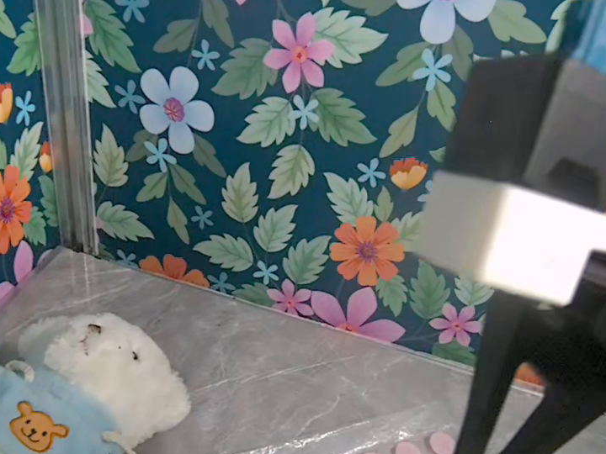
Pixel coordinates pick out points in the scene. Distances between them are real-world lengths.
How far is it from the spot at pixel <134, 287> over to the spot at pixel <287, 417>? 9.4 inches
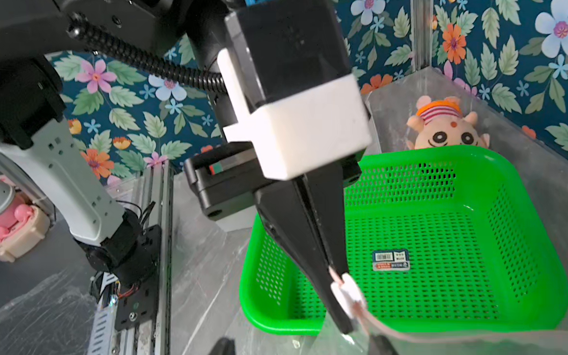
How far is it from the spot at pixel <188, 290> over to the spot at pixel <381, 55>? 27.9 inches
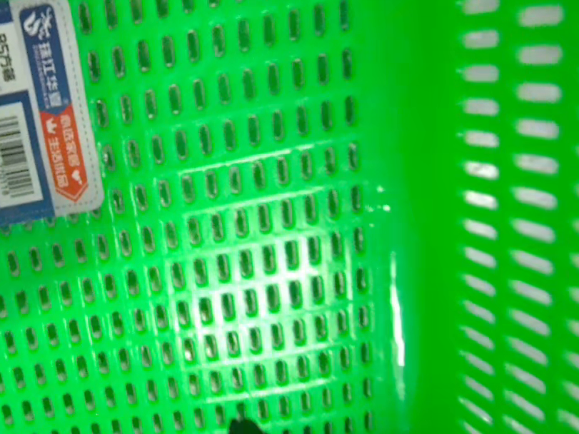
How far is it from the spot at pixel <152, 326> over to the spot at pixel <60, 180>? 2.0 inches
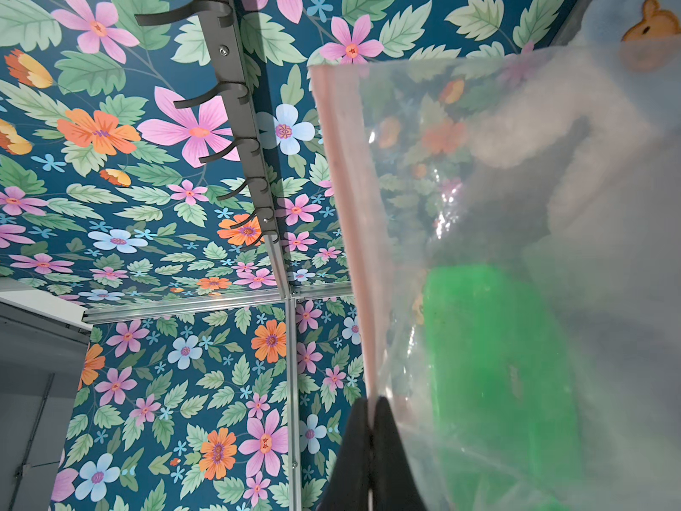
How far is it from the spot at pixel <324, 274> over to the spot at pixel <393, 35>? 26.2 inches
